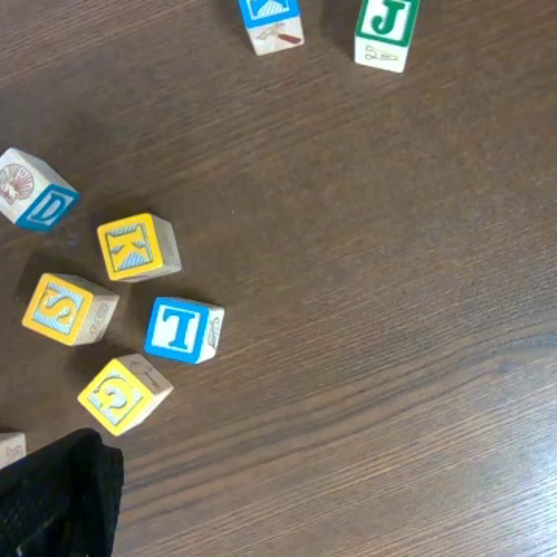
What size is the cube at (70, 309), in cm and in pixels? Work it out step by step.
Actual size: about 3.5 cm
Edges: (57, 341), (83, 279)
Size in the image = sqrt((83 - 57)^2 + (341 - 279)^2) = 67 px
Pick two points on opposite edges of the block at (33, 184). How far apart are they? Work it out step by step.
Actual size: about 3.5 cm
Edges: (5, 216), (50, 167)
Size in the image = sqrt((50 - 5)^2 + (216 - 167)^2) = 67 px
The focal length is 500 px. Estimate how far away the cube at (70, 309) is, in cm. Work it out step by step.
Depth = focal length * actual size / size in the image = 500 * 3.5 / 67 = 26.1 cm
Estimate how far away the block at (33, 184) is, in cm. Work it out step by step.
Depth = focal length * actual size / size in the image = 500 * 3.5 / 67 = 26.1 cm
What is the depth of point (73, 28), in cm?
30.5
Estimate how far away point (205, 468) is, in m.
0.291
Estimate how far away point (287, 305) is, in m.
0.295
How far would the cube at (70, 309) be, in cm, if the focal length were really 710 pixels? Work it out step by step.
Depth = focal length * actual size / size in the image = 710 * 3.5 / 67 = 37.1 cm
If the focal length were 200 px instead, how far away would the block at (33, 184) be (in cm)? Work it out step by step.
Depth = focal length * actual size / size in the image = 200 * 3.5 / 67 = 10.4 cm
